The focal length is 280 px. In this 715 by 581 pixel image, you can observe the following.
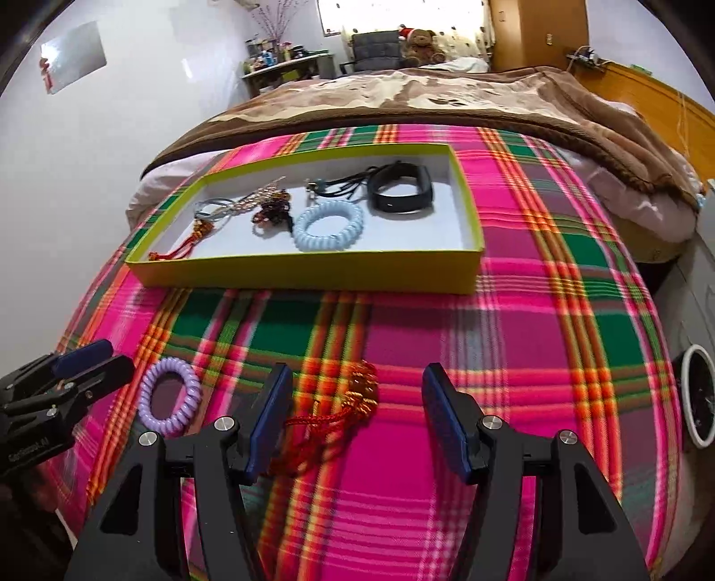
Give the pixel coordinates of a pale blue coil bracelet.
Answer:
[328,225]

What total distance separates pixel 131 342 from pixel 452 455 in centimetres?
23.1

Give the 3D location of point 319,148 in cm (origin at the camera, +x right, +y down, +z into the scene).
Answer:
(-4.8, -20.3, 32.7)

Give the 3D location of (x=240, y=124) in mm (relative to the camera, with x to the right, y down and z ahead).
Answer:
(-349, -529, 655)

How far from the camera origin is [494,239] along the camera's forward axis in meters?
0.171

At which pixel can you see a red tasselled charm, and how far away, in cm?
(178, 250), 21.9 cm

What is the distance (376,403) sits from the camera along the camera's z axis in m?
0.119

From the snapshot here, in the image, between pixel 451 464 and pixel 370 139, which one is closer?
pixel 451 464

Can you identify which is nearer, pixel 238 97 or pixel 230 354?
pixel 230 354

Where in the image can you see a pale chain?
[264, 194]

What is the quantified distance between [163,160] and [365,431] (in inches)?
34.33

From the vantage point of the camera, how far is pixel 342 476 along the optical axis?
10.0cm

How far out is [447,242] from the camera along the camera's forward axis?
6.89 inches

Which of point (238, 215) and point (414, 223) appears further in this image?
point (238, 215)

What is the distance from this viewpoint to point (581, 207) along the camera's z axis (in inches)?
7.10

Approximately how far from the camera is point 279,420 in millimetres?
92

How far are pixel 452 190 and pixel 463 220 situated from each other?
0.053 m

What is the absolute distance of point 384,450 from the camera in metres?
0.105

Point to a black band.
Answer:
[402, 190]

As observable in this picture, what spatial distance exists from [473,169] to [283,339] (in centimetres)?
24.0

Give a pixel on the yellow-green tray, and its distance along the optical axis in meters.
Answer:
[312,272], 0.151 meters

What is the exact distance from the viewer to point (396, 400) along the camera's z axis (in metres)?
0.118
